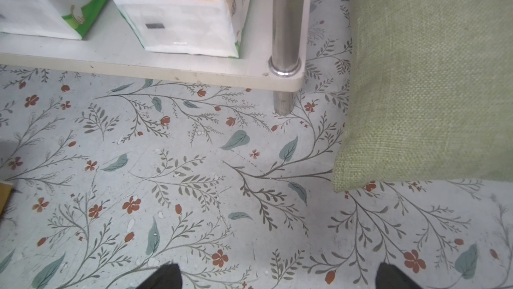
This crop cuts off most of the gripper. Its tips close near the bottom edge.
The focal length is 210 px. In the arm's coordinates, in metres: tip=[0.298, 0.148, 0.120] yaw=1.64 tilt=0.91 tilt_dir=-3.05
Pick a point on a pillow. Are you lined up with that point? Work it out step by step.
Pillow: pixel (467, 99)
Spot straight below the gripper: (282, 272)
Gap right in the picture ≈ 0.121 m
Gap up in the picture ≈ 0.095 m
Picture right, in the arm's axes = (cos(yaw), sin(yaw)) = (cos(1.64), sin(1.64)) = (-0.069, 0.998)
Picture up, in the arm's axes = (-sin(yaw), cos(yaw)) = (-0.998, -0.069)
Move = gap right · picture right + gap up · picture up = 0.121 · (-0.069, 0.998) + 0.095 · (-0.998, -0.069) = (-0.103, 0.114) m
New position = tip + move = (0.298, 0.148) + (-0.103, 0.114) = (0.195, 0.262) m
Length of the move = √((-0.103)² + 0.114²) = 0.154 m
Lined up (within 0.02 m)? 0.154 ≥ 0.02, so no
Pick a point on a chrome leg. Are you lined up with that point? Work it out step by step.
Chrome leg: pixel (283, 62)
Spot straight below the gripper: (282, 272)
Gap right in the picture ≈ 0.004 m
Gap up in the picture ≈ 0.156 m
Picture right, in the arm's axes = (cos(yaw), sin(yaw)) = (cos(1.64), sin(1.64)) = (-0.069, 0.998)
Picture up, in the arm's axes = (-sin(yaw), cos(yaw)) = (-0.998, -0.069)
Move = gap right · picture right + gap up · picture up = 0.004 · (-0.069, 0.998) + 0.156 · (-0.998, -0.069) = (-0.156, -0.007) m
New position = tip + move = (0.298, 0.148) + (-0.156, -0.007) = (0.142, 0.141) m
Length of the move = √((-0.156)² + (-0.007)²) = 0.156 m
Lined up (within 0.02 m)? 0.156 ≥ 0.02, so no
